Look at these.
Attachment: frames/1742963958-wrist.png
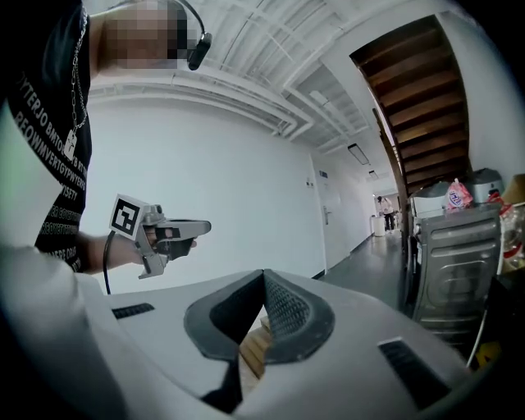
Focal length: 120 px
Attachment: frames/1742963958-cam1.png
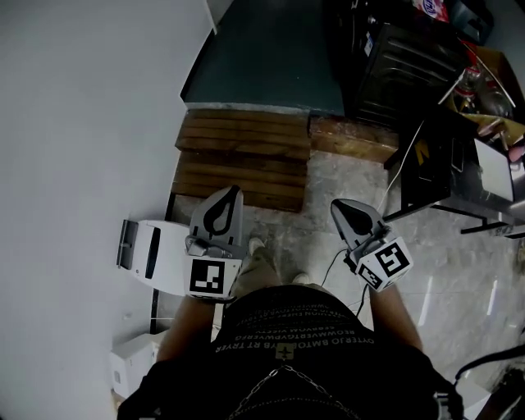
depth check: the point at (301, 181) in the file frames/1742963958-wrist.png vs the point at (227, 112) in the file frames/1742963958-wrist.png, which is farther The point at (301, 181) in the file frames/1742963958-wrist.png.
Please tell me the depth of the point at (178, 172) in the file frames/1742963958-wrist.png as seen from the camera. 1.0 m.
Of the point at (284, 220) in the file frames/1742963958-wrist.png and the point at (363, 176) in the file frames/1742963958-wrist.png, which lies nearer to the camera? The point at (284, 220) in the file frames/1742963958-wrist.png.
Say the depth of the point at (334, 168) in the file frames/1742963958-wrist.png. 2.6 m.
